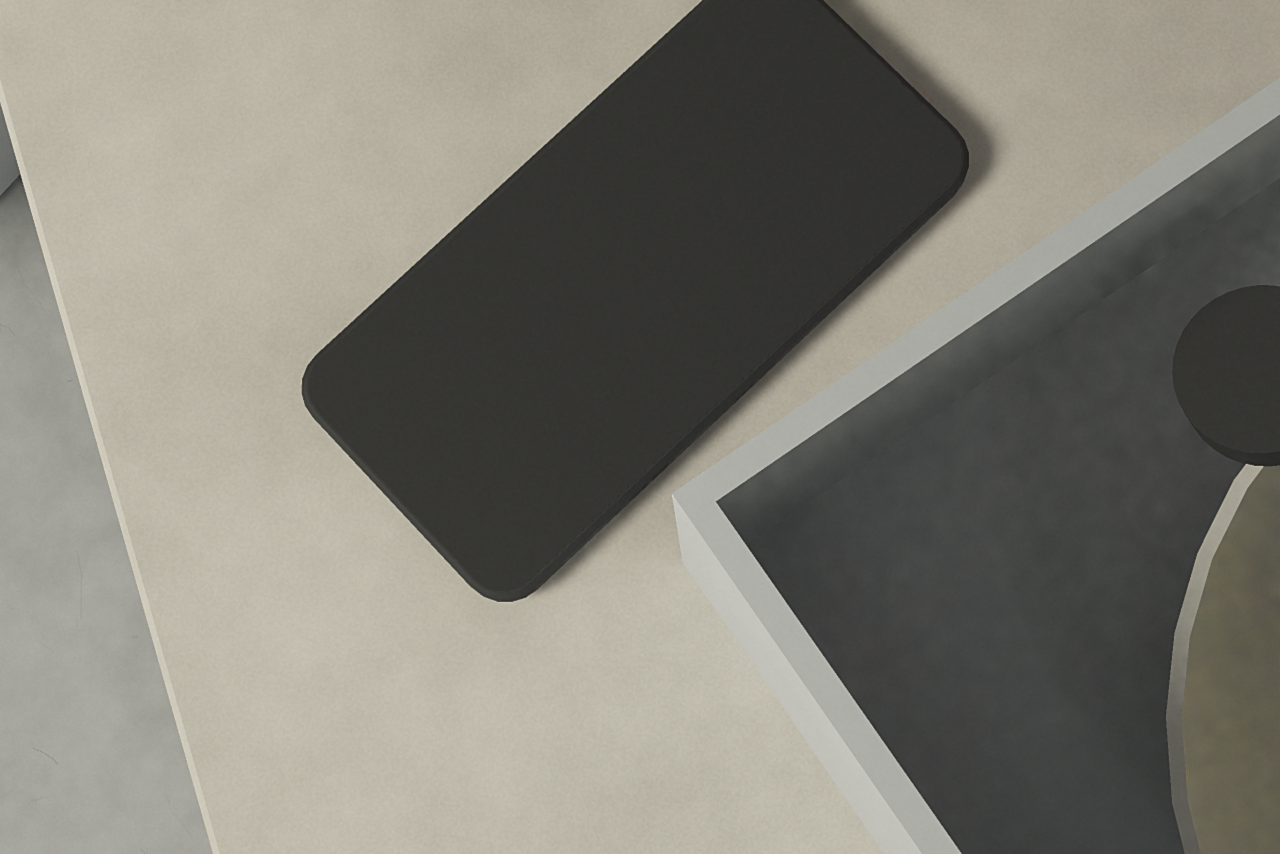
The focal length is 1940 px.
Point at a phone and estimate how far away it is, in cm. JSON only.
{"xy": [632, 283], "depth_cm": 45.6}
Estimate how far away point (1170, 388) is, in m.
0.45
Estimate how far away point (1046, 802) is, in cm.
43.8
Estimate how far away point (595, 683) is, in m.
0.45
